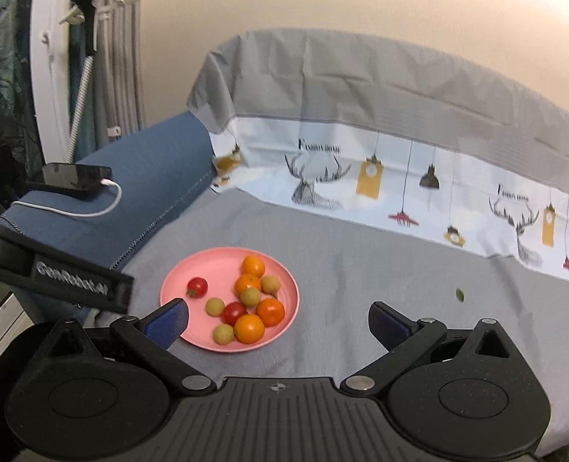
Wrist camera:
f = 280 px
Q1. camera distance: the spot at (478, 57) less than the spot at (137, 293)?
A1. Nope

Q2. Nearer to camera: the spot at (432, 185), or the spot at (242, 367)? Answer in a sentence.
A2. It's the spot at (242, 367).

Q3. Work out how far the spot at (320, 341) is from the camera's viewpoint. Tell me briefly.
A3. Close to 34.7 cm.

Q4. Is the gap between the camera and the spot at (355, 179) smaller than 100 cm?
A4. Yep

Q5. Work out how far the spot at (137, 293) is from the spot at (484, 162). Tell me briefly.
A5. Somewhere around 87.0 cm.

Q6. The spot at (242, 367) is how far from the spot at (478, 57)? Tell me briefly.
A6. About 97.7 cm apart.

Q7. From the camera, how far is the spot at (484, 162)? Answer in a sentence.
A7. That's 61.6 cm.

